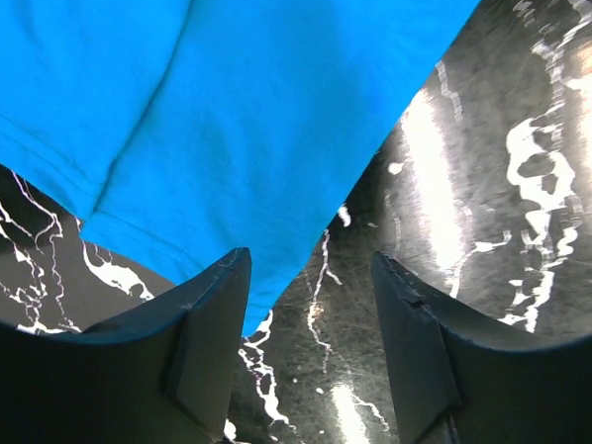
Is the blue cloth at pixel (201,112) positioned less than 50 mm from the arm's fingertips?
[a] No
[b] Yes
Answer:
[a] No
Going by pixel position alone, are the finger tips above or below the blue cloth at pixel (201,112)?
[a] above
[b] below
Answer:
[b] below
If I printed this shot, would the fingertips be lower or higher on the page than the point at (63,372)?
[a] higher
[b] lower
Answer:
[a] higher
